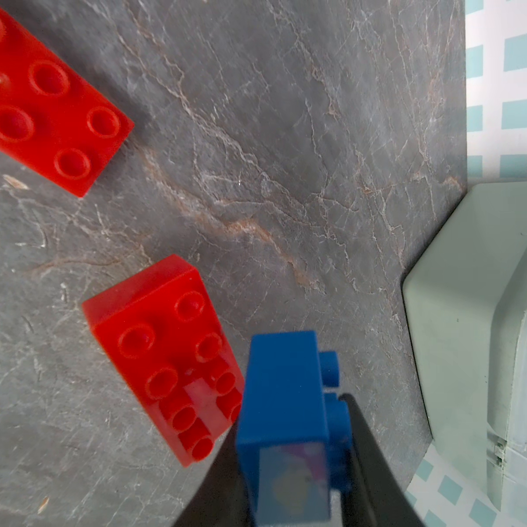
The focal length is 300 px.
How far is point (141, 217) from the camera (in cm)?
13.2
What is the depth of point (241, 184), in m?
0.163
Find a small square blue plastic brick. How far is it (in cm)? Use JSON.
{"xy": [293, 432], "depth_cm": 6.4}
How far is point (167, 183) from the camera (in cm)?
13.7
